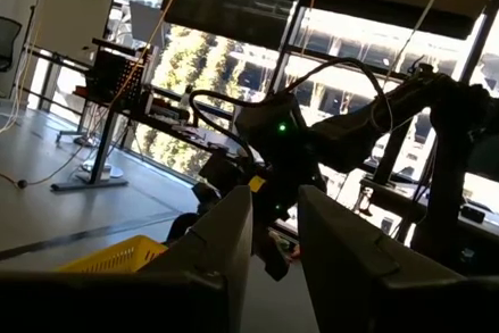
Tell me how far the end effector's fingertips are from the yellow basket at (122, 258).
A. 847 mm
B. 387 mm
B.
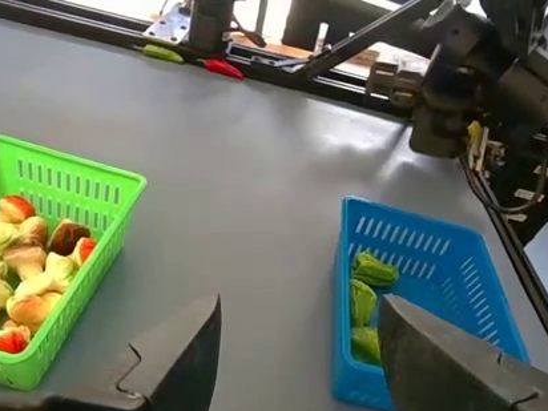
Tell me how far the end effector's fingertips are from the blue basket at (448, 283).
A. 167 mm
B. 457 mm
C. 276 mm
C.
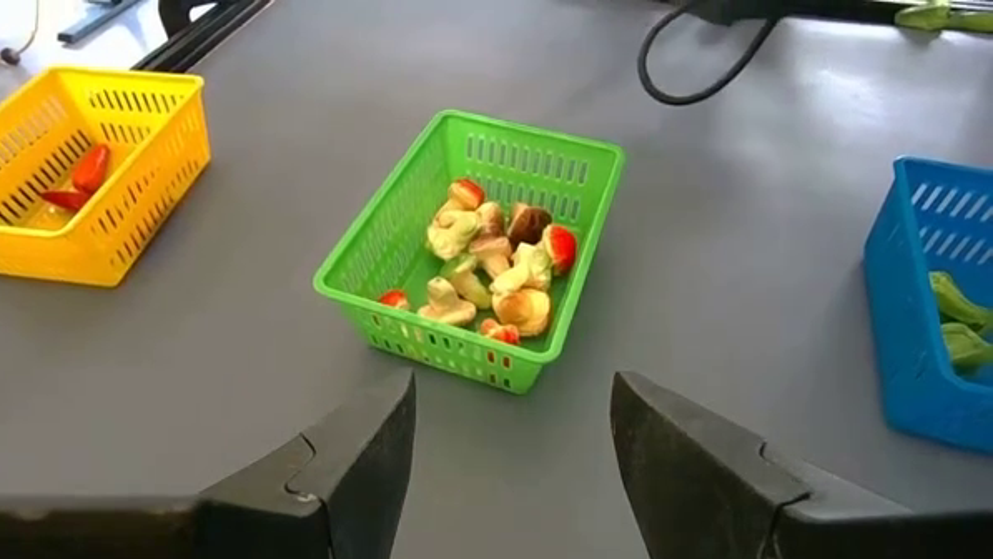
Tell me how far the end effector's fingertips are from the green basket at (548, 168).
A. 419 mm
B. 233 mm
B.
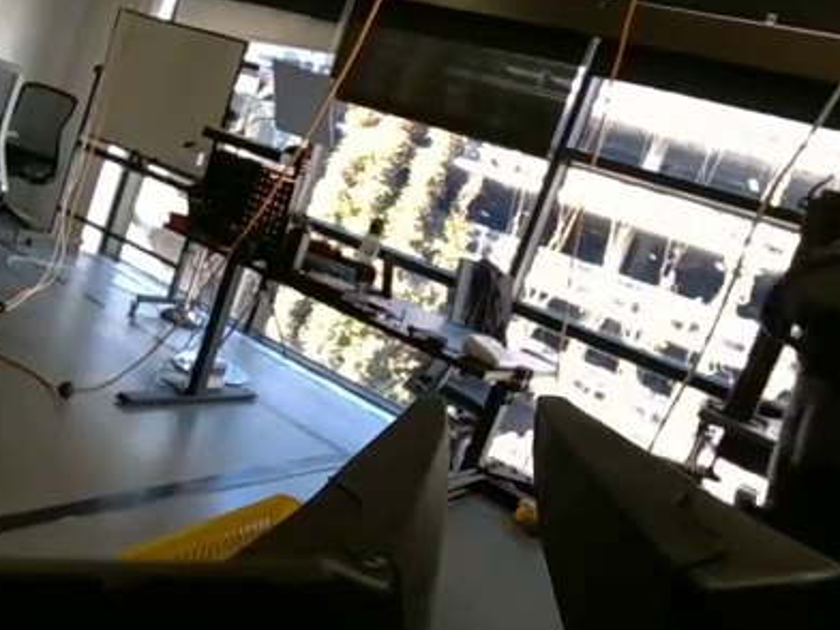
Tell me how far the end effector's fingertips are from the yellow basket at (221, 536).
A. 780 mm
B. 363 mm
B.
